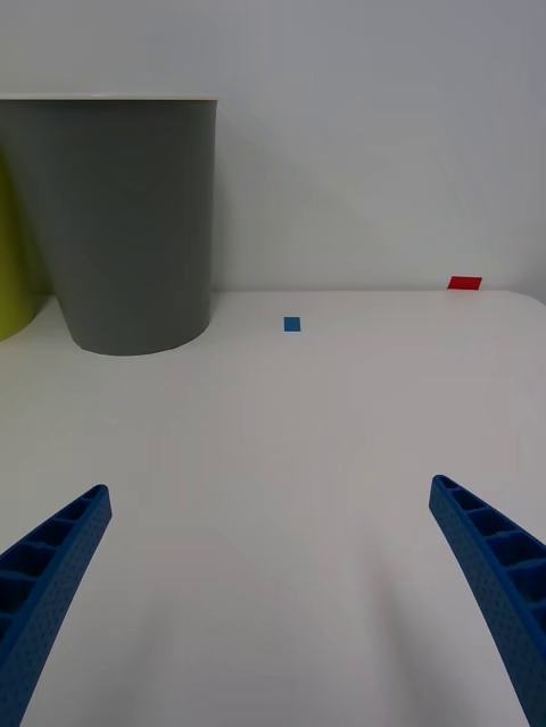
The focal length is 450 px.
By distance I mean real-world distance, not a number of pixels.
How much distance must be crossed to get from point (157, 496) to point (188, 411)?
0.312ft

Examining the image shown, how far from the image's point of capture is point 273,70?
18.90 inches

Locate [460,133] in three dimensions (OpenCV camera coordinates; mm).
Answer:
(223, -273, 515)

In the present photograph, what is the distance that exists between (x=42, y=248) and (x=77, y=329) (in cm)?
8.5

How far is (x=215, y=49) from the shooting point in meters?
0.47

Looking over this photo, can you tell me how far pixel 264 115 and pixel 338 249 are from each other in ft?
0.60

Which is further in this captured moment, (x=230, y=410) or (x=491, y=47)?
(x=491, y=47)

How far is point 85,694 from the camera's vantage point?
0.19 metres

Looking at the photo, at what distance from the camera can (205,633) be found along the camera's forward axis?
0.21 meters

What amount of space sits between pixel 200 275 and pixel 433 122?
1.062 ft

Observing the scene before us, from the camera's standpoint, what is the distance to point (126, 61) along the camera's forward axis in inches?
18.62

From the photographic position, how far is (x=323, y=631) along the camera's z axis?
21.5cm

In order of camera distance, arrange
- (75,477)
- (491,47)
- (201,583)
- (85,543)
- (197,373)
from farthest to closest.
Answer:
(491,47), (197,373), (75,477), (201,583), (85,543)

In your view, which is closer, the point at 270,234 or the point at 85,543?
the point at 85,543

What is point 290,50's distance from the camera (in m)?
0.47

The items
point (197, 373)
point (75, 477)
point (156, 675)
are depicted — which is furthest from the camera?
point (197, 373)

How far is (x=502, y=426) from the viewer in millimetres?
356

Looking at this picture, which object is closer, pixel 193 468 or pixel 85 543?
pixel 85 543

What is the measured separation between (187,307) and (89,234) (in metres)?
0.12

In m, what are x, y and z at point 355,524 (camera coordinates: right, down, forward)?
(0.053, 0.096, 0.272)

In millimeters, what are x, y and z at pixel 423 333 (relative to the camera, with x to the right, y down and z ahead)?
(175, -38, 504)

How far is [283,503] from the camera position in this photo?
0.938 ft

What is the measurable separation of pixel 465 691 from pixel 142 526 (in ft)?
0.61
